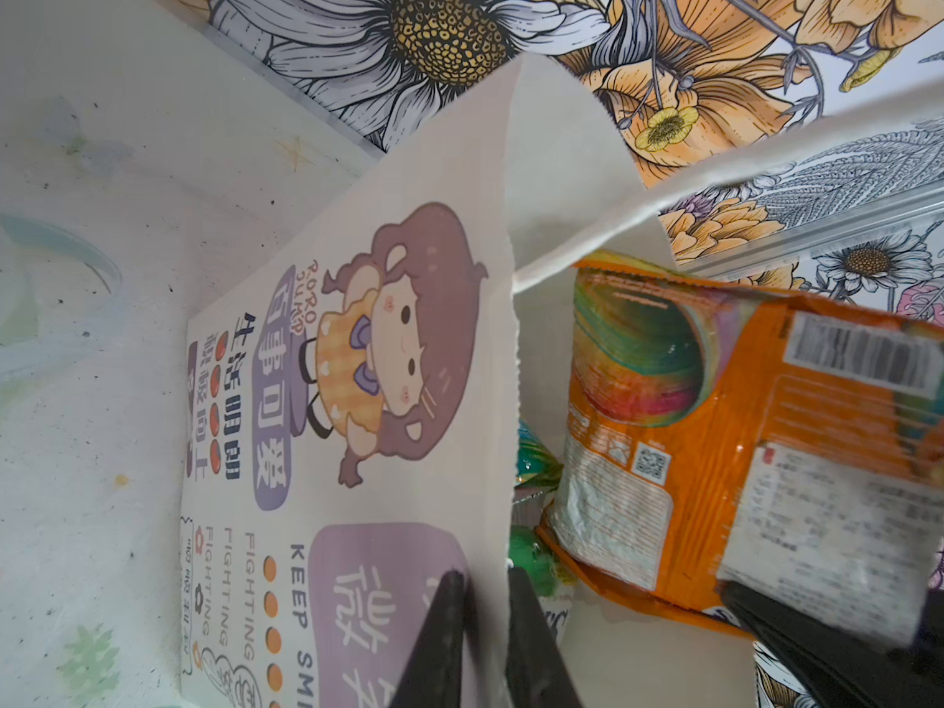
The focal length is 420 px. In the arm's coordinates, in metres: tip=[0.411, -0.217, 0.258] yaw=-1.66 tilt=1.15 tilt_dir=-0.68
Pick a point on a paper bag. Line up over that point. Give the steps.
Paper bag: at (354, 382)
Spot straight below the gripper: (385, 592)
Offset right in the picture ~ -0.012 m
Offset up in the picture ~ 0.054 m
Picture right, in the arm's axes = (cos(yaw), sin(yaw)) = (cos(-1.66), sin(-1.66)) = (-0.089, -0.996)
Picture up, in the arm's axes = (-sin(yaw), cos(yaw)) = (0.996, -0.089)
Move = offset right * picture right + offset up * picture up = -0.012 * (-0.089, -0.996) + 0.054 * (0.996, -0.089) = (0.055, 0.007) m
Goal = tip + move = (0.411, -0.217) + (0.055, 0.007) = (0.466, -0.210) m
Length of the move = sqrt(0.055**2 + 0.007**2) = 0.055 m
Lined up already (within 0.02 m)? 0.055 >= 0.02, so no
